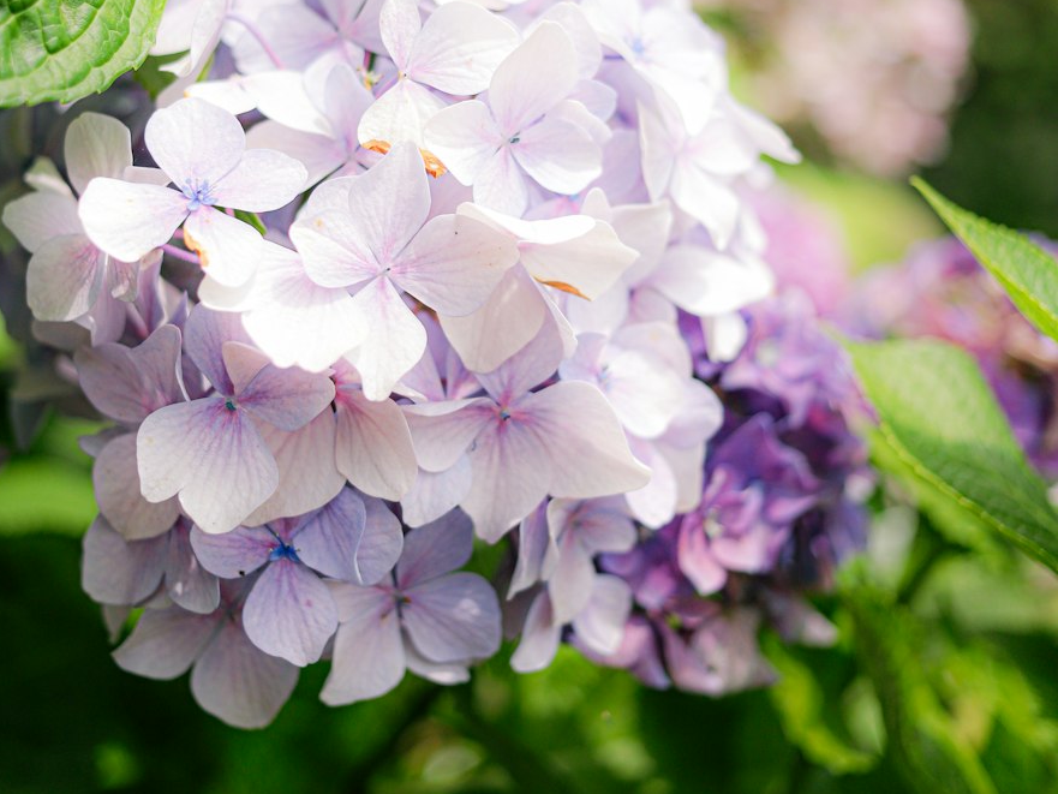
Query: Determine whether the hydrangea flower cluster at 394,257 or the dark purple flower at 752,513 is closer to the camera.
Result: the hydrangea flower cluster
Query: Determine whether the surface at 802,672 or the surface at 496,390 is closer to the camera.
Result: the surface at 496,390
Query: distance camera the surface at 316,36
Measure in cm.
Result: 39 cm
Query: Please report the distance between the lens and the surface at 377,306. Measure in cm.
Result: 35 cm
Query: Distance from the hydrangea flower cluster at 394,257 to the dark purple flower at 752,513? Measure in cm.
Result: 11 cm
